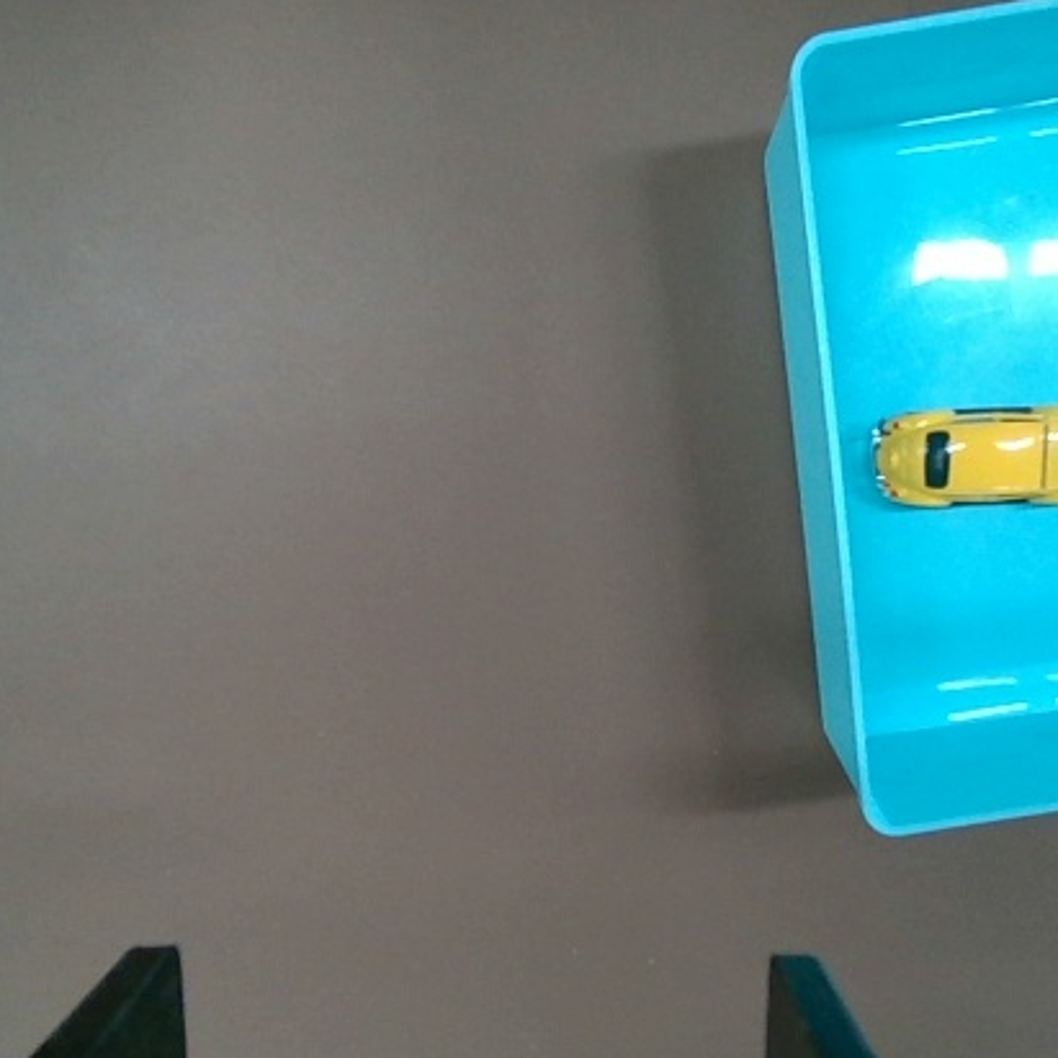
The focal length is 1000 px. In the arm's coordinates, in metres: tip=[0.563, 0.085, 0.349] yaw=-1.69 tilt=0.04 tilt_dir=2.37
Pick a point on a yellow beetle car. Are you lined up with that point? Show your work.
Yellow beetle car: at (940, 456)
Going straight down, the gripper lands at: (537, 630)
Offset right in the image ≈ 0.190 m
Offset up in the image ≈ 0.085 m
Image right, in the arm's axes = (cos(yaw), sin(yaw)) = (cos(-1.69), sin(-1.69)) = (-0.119, -0.993)
Image up, in the arm's axes = (-sin(yaw), cos(yaw)) = (0.993, -0.119)
Move = offset right × image right + offset up × image up = 0.190 × (-0.119, -0.993) + 0.085 × (0.993, -0.119) = (0.062, -0.199) m
New position = tip + move = (0.563, 0.085) + (0.062, -0.199) = (0.625, -0.114) m
Length of the move = √(0.062² + (-0.199)²) = 0.208 m
Lined up (within 0.02 m)? 0.208 ≥ 0.02, so no
